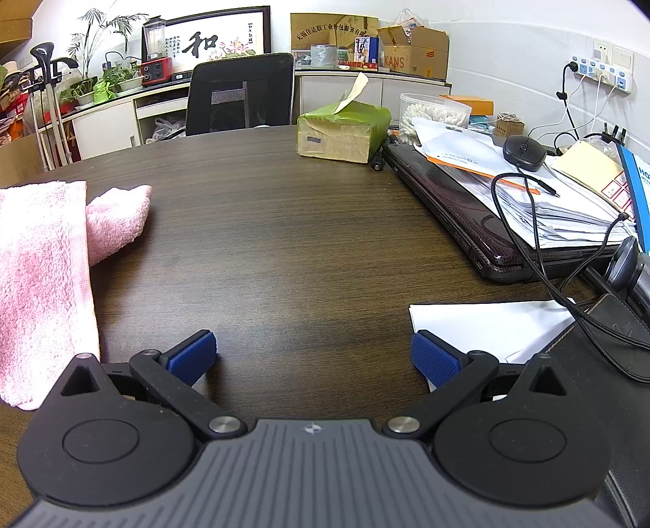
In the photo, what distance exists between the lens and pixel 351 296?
18.1 centimetres

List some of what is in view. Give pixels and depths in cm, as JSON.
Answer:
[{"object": "green tissue box", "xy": [343, 132], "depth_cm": 33.8}, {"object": "laptop", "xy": [467, 219], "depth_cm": 20.2}, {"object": "white sheet", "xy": [488, 329], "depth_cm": 15.7}, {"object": "mouse", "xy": [523, 152], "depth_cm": 29.5}]

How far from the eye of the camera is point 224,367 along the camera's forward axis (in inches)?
5.57

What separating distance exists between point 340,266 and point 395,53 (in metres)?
1.753

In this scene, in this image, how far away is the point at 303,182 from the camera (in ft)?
1.013

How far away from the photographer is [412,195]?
0.294 metres

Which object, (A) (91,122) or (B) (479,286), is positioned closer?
(B) (479,286)

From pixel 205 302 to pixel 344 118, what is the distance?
0.888 feet

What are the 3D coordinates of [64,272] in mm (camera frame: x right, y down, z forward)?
(-168, 4, 150)

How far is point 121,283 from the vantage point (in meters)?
0.186

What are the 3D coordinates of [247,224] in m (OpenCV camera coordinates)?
(-0.057, -0.034, 0.245)

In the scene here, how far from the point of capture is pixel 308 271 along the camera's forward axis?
7.82 inches

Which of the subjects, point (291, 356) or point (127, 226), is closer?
point (291, 356)

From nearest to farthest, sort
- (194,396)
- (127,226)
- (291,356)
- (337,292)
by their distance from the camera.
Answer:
1. (194,396)
2. (291,356)
3. (337,292)
4. (127,226)

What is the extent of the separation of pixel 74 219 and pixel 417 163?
31.8cm

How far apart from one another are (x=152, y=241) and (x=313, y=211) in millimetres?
141

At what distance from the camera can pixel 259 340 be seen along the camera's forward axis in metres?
0.156

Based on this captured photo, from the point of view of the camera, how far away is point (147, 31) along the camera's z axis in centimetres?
116.9
